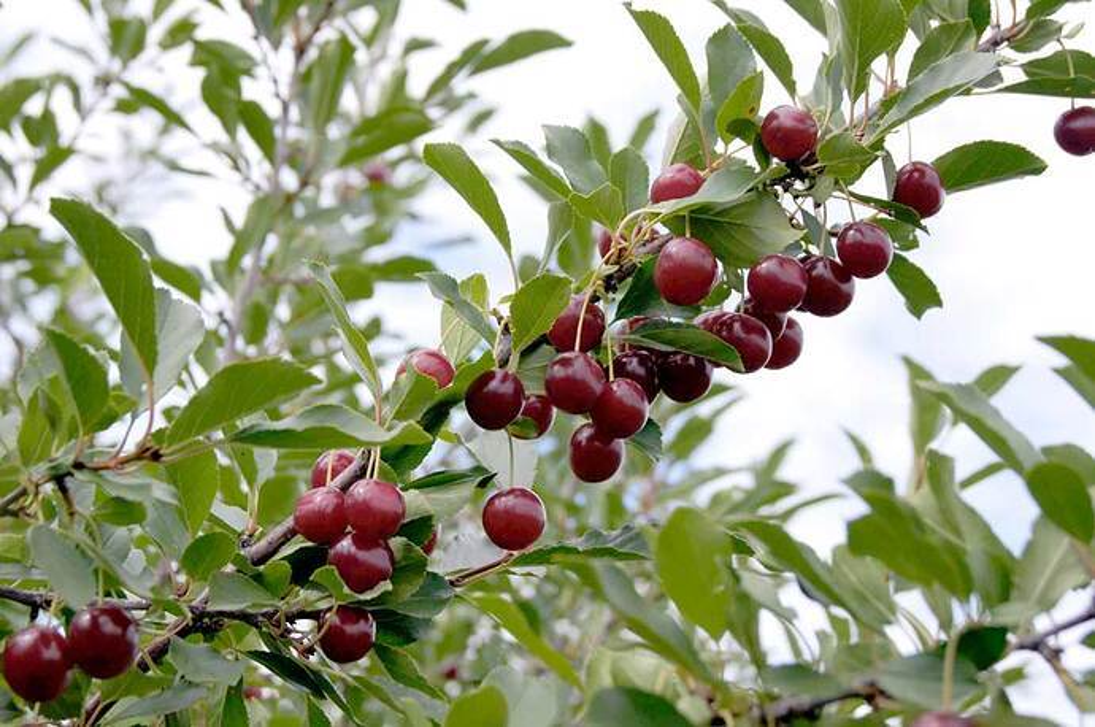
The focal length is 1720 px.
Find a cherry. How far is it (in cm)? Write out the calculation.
Location: (103, 642)
Edges: (102, 607), (105, 678)
Size in the image = sqrt((105 - 102)^2 + (678 - 607)^2) = 71 px
True size ≈ 1.8 cm
Depth = focal length * true size / size in the image = 1720 * 1.8 / 71 = 43.6 cm
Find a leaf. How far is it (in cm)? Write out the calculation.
Location: (115, 272)
Edges: (75, 200), (154, 369)
Size in the image = sqrt((154 - 75)^2 + (369 - 200)^2) = 187 px
True size ≈ 4.6 cm
Depth = focal length * true size / size in the image = 1720 * 4.6 / 187 = 42.3 cm
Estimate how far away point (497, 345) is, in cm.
48.1
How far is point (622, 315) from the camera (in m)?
0.497
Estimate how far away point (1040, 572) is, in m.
0.388
